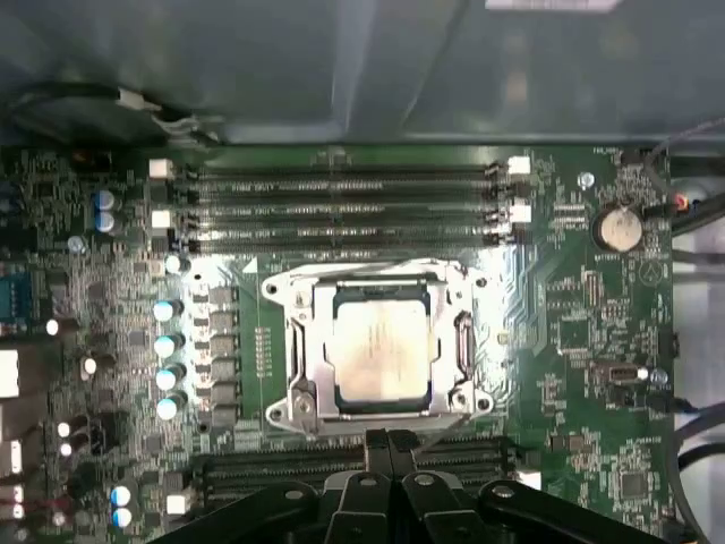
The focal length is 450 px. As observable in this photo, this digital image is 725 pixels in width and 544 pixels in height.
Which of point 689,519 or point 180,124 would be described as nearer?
point 180,124

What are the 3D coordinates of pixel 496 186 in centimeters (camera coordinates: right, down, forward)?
(6.0, -4.0, 19.8)

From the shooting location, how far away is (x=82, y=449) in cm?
19.0

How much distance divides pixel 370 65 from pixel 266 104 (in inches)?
2.03

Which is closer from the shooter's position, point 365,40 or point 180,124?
point 365,40

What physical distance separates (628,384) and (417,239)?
123mm

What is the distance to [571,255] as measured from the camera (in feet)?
0.688

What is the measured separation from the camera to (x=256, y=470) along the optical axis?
7.69 inches

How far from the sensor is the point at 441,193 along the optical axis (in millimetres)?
202

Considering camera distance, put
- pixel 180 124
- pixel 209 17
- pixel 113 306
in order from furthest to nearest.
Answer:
pixel 113 306 → pixel 180 124 → pixel 209 17

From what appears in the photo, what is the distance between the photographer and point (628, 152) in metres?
0.211

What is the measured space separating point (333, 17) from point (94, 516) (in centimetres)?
21.6

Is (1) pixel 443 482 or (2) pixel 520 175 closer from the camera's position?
(1) pixel 443 482

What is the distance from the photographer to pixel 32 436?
0.182m

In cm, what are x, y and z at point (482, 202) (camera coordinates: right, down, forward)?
(5.5, -3.4, 20.2)

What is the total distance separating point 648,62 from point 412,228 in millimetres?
102

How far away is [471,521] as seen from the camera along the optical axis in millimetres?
91

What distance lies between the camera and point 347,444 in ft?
0.657

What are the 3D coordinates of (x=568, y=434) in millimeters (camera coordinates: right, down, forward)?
(98, 74, 211)

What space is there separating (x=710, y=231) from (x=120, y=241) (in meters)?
0.290

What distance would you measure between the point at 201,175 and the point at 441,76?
4.28 inches

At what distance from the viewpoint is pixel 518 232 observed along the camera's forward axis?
19.0 centimetres

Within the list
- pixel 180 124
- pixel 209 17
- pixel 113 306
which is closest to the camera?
pixel 209 17
